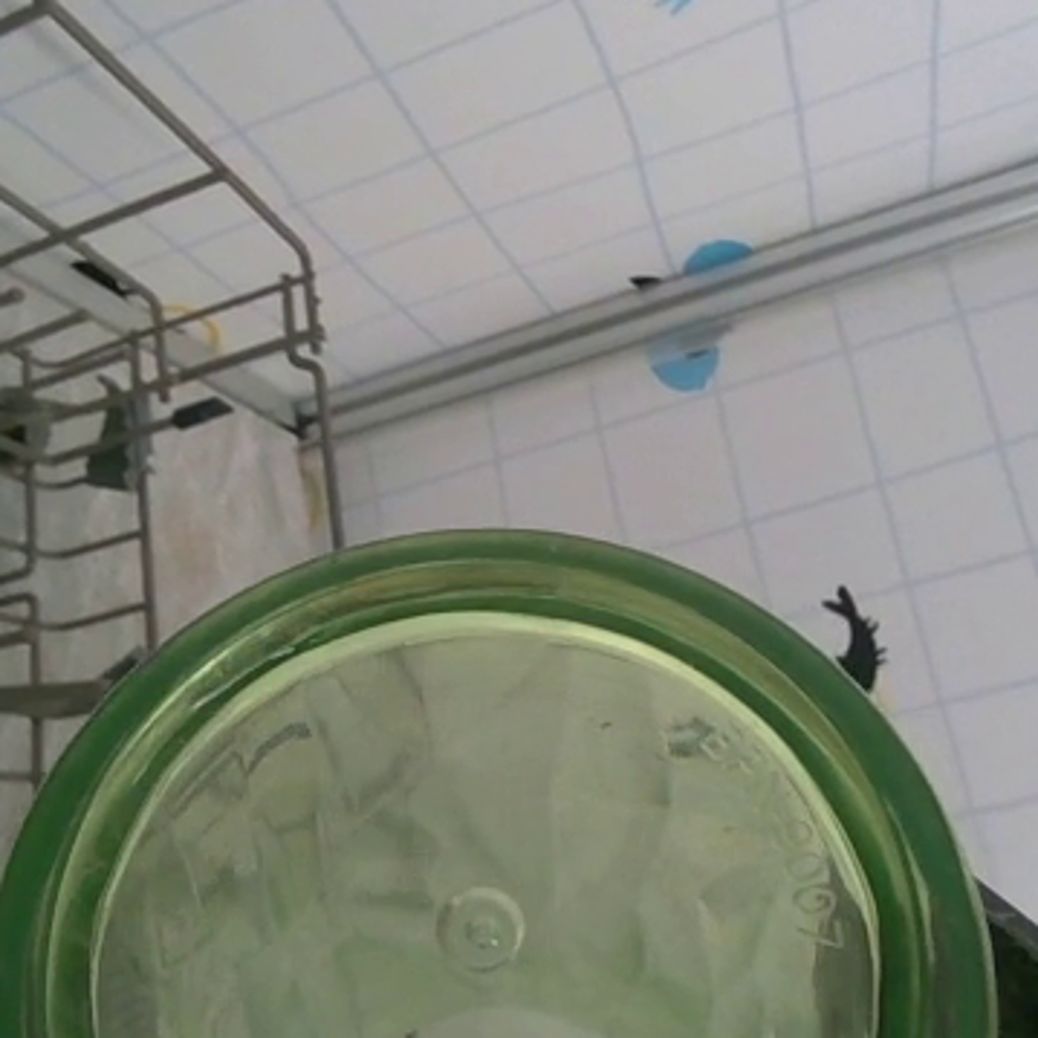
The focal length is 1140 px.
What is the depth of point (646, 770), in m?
0.087
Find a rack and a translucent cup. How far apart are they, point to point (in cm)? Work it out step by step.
Rack: pixel (1, 406), depth ~ 44.8 cm
Translucent cup: pixel (527, 787), depth ~ 8.9 cm
Offset in the image plane ~ 20.3 cm
Depth offset = 44.8 - 8.9 = 35.9 cm
Distance = sqrt(offset in the image plane**2 + depth offset**2) = sqrt(20.3**2 + 35.9**2) = 41.2 cm
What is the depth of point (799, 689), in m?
0.081
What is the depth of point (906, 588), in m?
0.710
